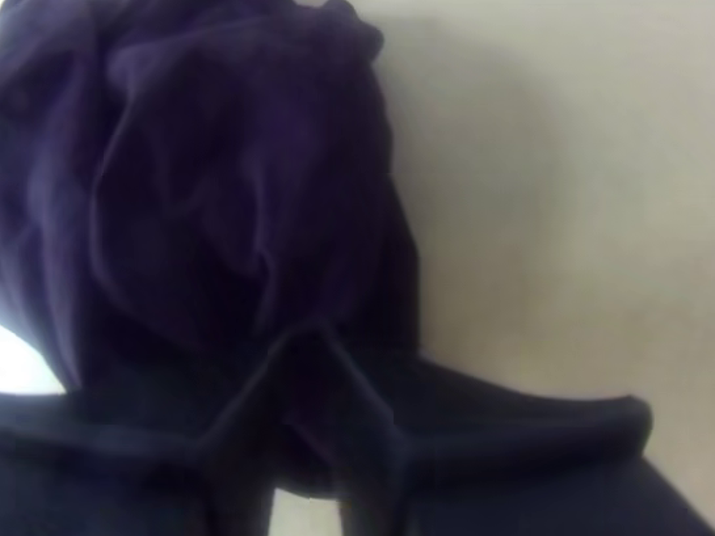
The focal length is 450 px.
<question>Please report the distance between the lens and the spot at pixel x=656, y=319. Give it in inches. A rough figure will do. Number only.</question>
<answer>5</answer>
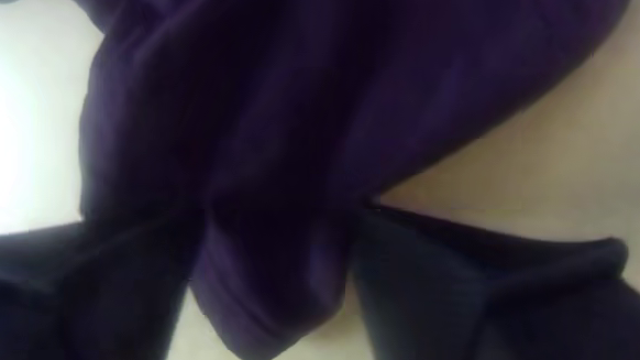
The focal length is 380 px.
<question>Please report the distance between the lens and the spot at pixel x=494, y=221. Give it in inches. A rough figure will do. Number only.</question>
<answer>5</answer>
